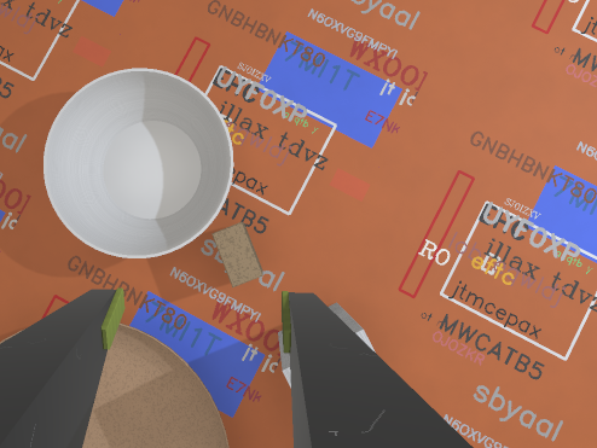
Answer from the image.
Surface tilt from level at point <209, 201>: 61°
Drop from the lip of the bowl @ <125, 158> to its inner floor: 2.2 inches
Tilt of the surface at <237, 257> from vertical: 90°
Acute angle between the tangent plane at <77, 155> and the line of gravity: 31°
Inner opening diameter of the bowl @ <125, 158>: 5.6 inches
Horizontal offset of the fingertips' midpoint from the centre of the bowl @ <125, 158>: 4.2 inches
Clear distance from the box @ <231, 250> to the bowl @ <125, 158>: 0.2 inches
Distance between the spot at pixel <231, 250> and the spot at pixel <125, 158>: 5.2 inches
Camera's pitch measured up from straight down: 3°
